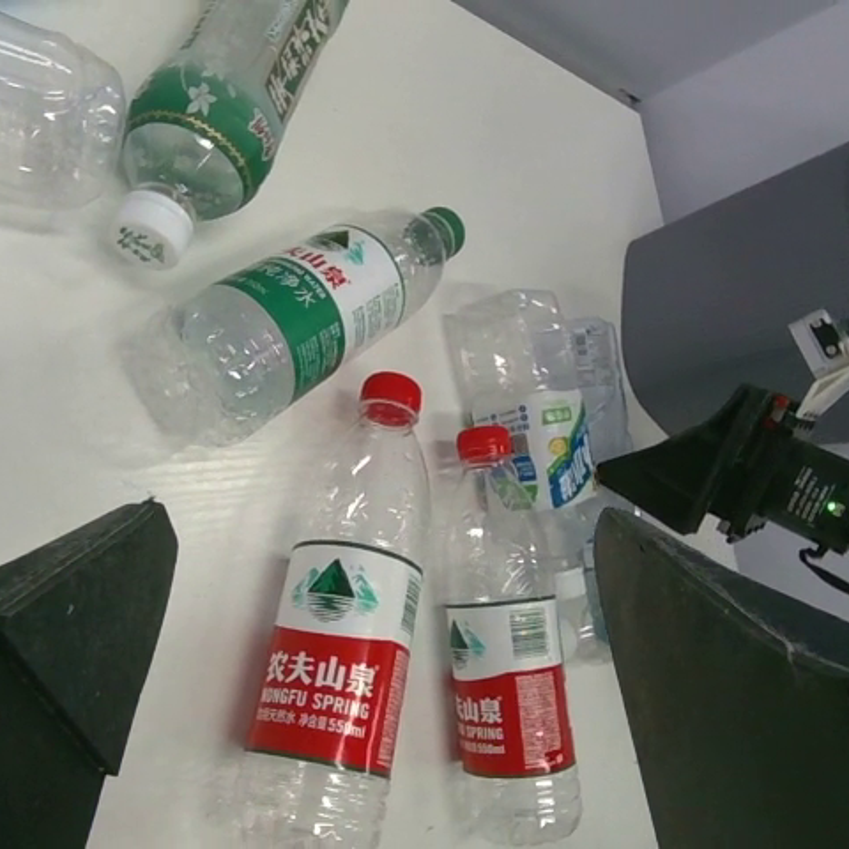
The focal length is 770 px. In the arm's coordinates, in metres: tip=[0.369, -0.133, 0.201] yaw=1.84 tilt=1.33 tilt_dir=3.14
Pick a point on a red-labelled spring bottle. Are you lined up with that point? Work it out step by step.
Red-labelled spring bottle: at (522, 786)
Where the gripper would land if lowered straight down: (3, 593)
Offset right in the image ≈ 0.255 m
Offset up in the image ≈ -0.080 m
Image right, in the arm's axes = (cos(yaw), sin(yaw)) = (cos(1.84), sin(1.84)) = (-0.266, 0.964)
Image up, in the arm's axes = (-sin(yaw), cos(yaw)) = (-0.964, -0.266)
Move = offset right × image right + offset up × image up = 0.255 × (-0.266, 0.964) + (-0.080) × (-0.964, -0.266) = (0.009, 0.267) m
Goal = tip + move = (0.369, -0.133) + (0.009, 0.267) = (0.378, 0.134) m
Distance to move = √(0.009² + 0.267²) = 0.267 m
Lined up (within 0.02 m)? 0.267 ≥ 0.02, so no
